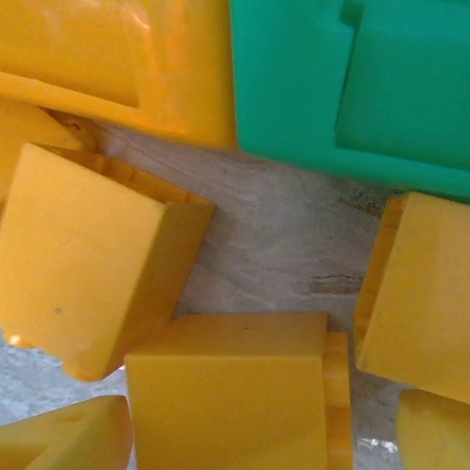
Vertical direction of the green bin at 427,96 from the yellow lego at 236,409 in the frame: up
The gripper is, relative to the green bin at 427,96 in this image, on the left.
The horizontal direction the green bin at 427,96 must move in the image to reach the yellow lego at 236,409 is left.
